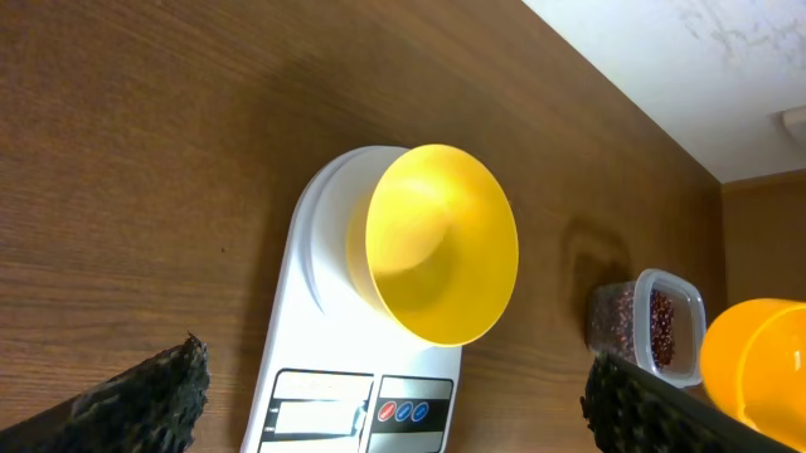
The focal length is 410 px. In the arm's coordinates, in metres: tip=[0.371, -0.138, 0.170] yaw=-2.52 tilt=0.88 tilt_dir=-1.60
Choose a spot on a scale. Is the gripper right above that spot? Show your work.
Scale: at (357, 389)
Going straight down, the gripper lands at: (218, 334)
Error right in the image: about 0.083 m
Error up in the image: about -0.035 m
Image right, in the arm's axes = (cos(yaw), sin(yaw)) = (cos(-2.52), sin(-2.52)) = (-0.813, -0.582)
Image up, in the arm's axes = (-sin(yaw), cos(yaw)) = (0.582, -0.813)
Move = error right * image right + error up * image up = 0.083 * (-0.813, -0.582) + (-0.035) * (0.582, -0.813) = (-0.088, -0.020) m
Target = tip + move = (0.371, -0.138) + (-0.088, -0.020) = (0.283, -0.158) m
Length of the move = sqrt((-0.088)^2 + (-0.020)^2) = 0.090 m
Lined up (within 0.02 m)? 0.090 >= 0.02, so no
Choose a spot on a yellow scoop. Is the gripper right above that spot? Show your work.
Yellow scoop: at (432, 237)
Going straight down, the gripper lands at: (218, 334)
Error right in the image: about 0.127 m
Error up in the image: about 0.067 m
Image right, in the arm's axes = (cos(yaw), sin(yaw)) = (cos(-2.52), sin(-2.52)) = (-0.813, -0.582)
Image up, in the arm's axes = (-sin(yaw), cos(yaw)) = (0.582, -0.813)
Move = error right * image right + error up * image up = 0.127 * (-0.813, -0.582) + 0.067 * (0.582, -0.813) = (-0.064, -0.128) m
Target = tip + move = (0.371, -0.138) + (-0.064, -0.128) = (0.307, -0.266) m
Length of the move = sqrt((-0.064)^2 + (-0.128)^2) = 0.143 m
Lined up (within 0.02 m)? 0.143 >= 0.02, so no
